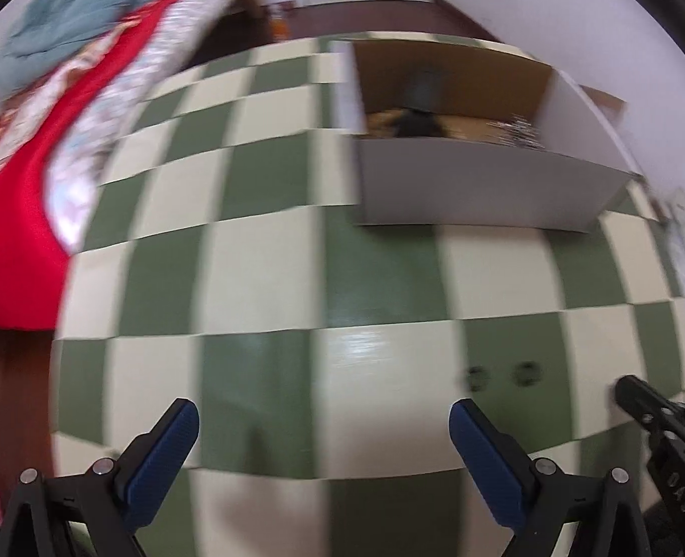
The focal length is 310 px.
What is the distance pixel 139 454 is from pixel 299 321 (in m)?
0.116

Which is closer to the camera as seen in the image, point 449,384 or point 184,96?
point 449,384

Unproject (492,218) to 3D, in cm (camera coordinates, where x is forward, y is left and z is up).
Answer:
(18.0, -9.6, 4.0)

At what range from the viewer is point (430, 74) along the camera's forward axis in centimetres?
17.6

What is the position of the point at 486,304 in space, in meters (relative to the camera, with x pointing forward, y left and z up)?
(0.167, -0.085, -0.013)

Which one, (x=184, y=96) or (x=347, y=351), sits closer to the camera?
(x=347, y=351)

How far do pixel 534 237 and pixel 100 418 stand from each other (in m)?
0.331

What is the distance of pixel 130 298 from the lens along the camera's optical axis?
18.6cm

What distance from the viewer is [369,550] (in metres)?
0.116

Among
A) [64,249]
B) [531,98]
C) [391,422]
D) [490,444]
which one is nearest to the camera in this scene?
[490,444]

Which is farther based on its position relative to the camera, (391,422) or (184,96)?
(184,96)

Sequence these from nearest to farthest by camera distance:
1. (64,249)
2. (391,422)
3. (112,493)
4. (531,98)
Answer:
1. (112,493)
2. (391,422)
3. (531,98)
4. (64,249)

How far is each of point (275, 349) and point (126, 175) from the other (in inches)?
9.69

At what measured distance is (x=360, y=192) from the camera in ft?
0.528

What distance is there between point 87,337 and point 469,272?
28.0 centimetres

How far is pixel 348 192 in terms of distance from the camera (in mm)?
204

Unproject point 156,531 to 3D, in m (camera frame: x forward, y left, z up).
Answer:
(0.119, 0.118, -0.159)

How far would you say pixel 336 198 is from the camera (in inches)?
7.99

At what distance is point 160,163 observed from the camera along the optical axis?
24.2cm

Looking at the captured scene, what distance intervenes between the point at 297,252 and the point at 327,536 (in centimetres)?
16.8

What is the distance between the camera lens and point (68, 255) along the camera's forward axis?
28.3cm

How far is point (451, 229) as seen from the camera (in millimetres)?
188

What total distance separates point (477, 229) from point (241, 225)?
157mm
